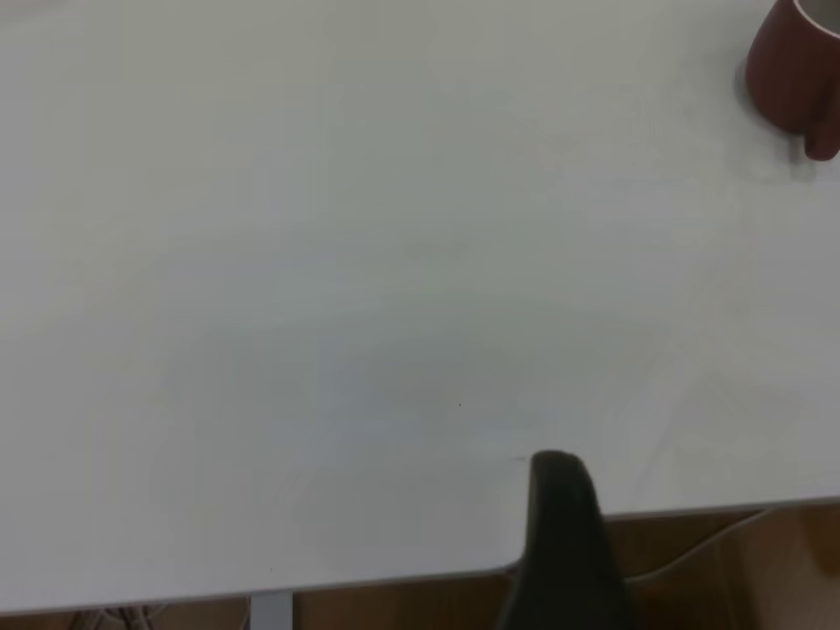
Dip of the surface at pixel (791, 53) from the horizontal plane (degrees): 85
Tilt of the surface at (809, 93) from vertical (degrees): 6
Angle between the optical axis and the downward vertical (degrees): 26
